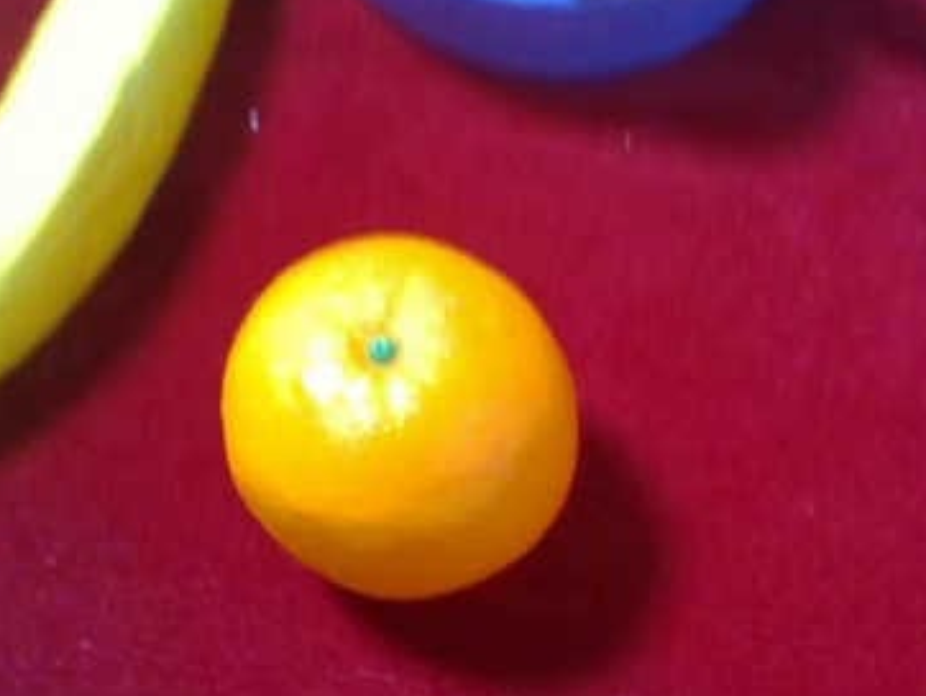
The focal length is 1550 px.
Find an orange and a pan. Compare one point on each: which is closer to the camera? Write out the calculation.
Orange: at (400, 410), depth ≈ 30.5 cm
Pan: at (510, 8), depth ≈ 37.7 cm
Depths: 30.5 < 37.7
Closer to the camera: orange
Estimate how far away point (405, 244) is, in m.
0.325
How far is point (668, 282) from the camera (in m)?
0.392
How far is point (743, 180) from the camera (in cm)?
40.2
